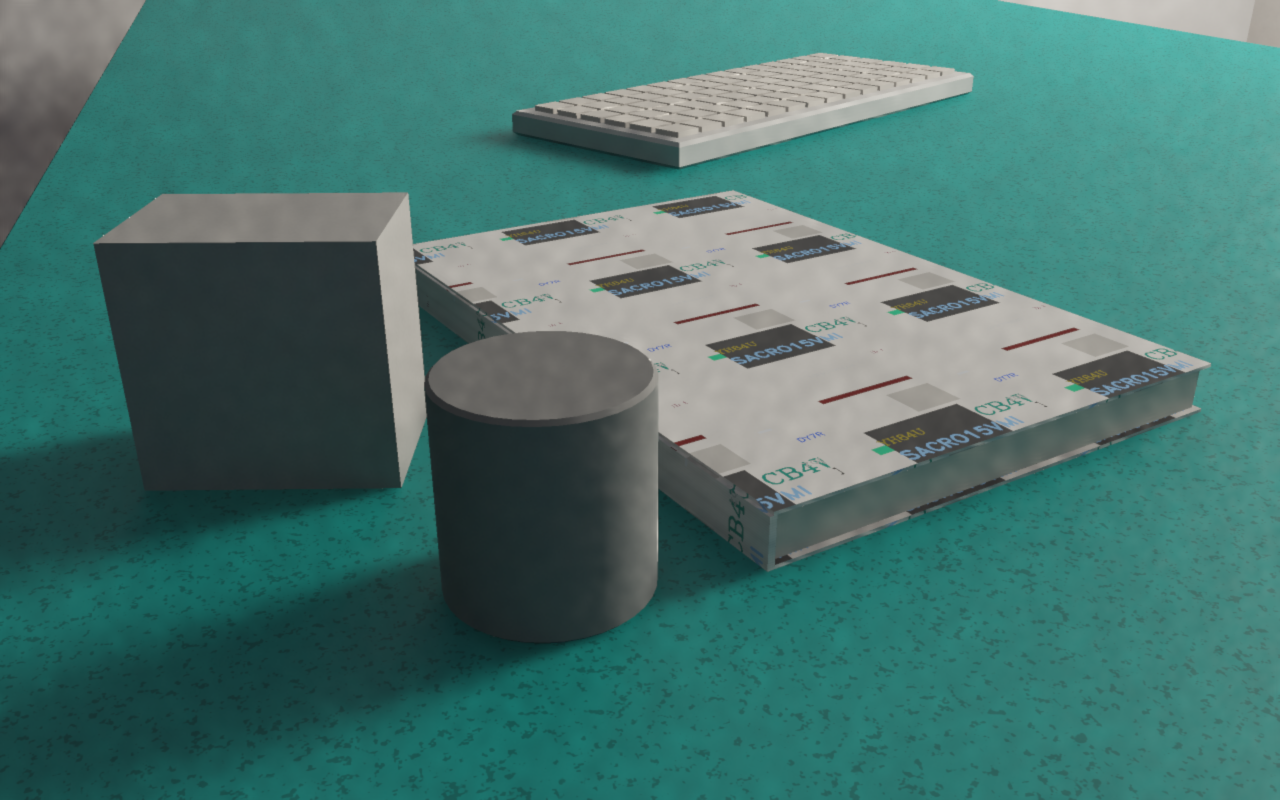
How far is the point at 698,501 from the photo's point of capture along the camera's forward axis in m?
0.274

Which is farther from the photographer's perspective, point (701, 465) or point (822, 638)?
point (701, 465)

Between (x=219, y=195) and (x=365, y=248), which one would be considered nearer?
(x=365, y=248)

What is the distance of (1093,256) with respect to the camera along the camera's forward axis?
0.461 m

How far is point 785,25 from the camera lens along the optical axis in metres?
1.140

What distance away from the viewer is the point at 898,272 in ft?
1.302

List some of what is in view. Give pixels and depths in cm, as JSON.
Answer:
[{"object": "cylinder", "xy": [545, 483], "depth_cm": 21.6}, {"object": "book", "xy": [812, 362], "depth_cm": 32.5}]

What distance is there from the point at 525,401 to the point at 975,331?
17.8cm

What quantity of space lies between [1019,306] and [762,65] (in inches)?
18.91

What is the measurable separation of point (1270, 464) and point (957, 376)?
82 millimetres

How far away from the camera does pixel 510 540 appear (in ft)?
0.727

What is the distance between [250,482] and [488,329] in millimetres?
98

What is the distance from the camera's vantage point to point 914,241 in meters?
0.481

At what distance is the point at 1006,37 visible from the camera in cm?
105.5

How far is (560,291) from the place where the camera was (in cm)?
38.0

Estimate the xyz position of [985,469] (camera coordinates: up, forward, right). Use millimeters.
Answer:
(-17, 288, 86)

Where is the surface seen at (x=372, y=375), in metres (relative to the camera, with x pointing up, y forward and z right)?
(0.006, 0.277, -0.064)

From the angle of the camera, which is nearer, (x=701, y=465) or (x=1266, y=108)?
(x=701, y=465)
